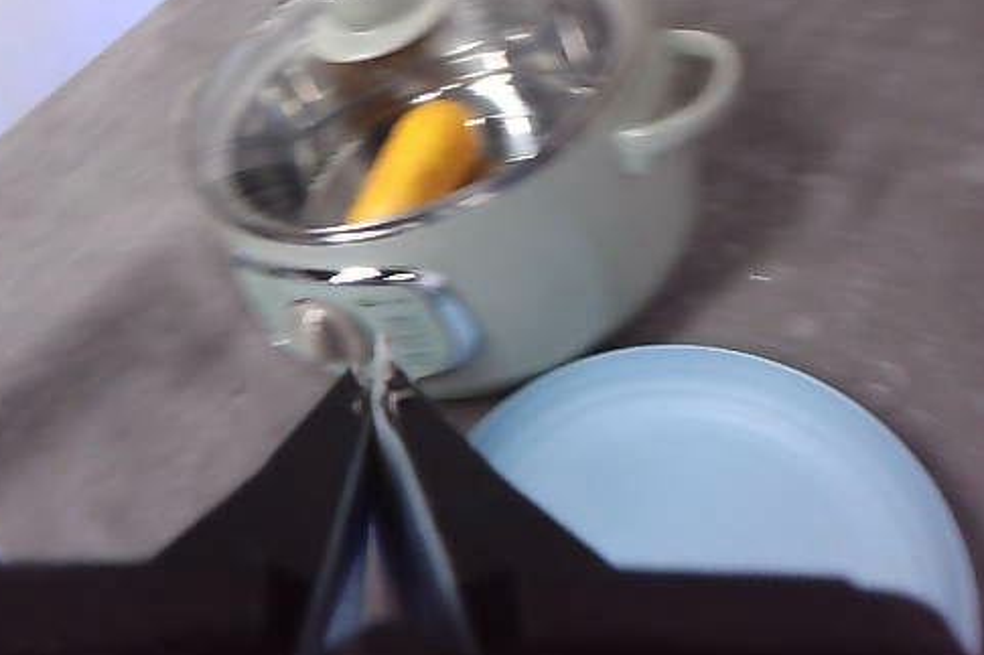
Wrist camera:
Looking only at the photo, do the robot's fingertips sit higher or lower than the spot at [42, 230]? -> Lower
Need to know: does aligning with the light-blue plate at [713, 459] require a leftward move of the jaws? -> No
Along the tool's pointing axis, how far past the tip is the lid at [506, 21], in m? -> 0.399 metres
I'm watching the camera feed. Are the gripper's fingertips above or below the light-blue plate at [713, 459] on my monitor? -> Above
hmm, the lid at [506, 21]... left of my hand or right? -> Right
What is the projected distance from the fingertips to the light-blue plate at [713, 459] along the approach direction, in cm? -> 21.0 centimetres
